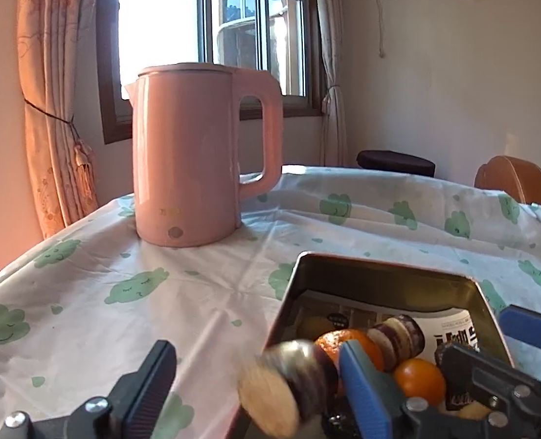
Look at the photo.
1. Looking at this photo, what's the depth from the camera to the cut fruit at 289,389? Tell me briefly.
3.7 in.
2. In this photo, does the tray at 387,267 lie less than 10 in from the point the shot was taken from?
yes
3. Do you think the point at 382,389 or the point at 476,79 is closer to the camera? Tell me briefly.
That's the point at 382,389.
